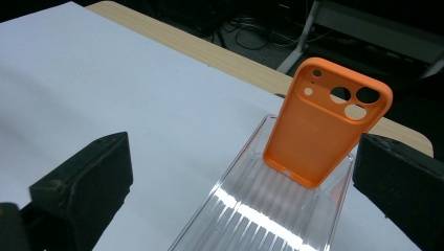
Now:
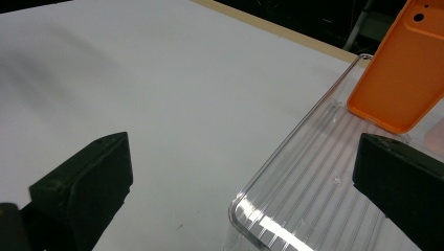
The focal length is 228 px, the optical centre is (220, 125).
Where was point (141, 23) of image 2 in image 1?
[52, 62]
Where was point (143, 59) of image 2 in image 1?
[48, 116]
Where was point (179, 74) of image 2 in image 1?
[88, 134]
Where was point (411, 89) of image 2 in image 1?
[313, 151]
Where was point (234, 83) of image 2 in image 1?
[149, 138]
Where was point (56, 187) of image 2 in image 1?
on the gripper
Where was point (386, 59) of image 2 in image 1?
[288, 122]
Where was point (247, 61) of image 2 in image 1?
[168, 105]
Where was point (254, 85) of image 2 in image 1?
[172, 138]
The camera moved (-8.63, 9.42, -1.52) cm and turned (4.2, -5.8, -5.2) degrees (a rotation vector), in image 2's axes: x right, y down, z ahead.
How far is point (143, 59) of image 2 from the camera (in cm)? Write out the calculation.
Match in image 1: (48, 116)
Lens distortion: small
With the camera's turn undone = (48, 116) rotated by (-4.2, 5.8, 5.2) degrees = (83, 119)
Shift in x = 83 - 143 = -60 px
Pixels from centre = 83 - 220 = -137 px
Depth = (focal length * move right - pixels from centre * move ahead) / shift = (228 * (-8.63) - (-137) * (-1.52)) / (-60) = (-1967.64 - 208.24) / (-60) = -2175.88 / (-60) = 36.3 cm
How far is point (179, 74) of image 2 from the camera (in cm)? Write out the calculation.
Match in image 1: (88, 134)
Lens distortion: small
With the camera's turn undone = (88, 134) rotated by (-4.2, 5.8, 5.2) degrees = (116, 139)
Shift in y = 139 - 74 = 65 px
Pixels from centre = 139 - 125 = 14 px
Depth = (focal length * move down - pixels from centre * move ahead) / shift = (228 * 9.42 - 14 * (-1.52)) / 65 = (2147.76 - (-21.28)) / 65 = 2169.04 / 65 = 33.4 cm
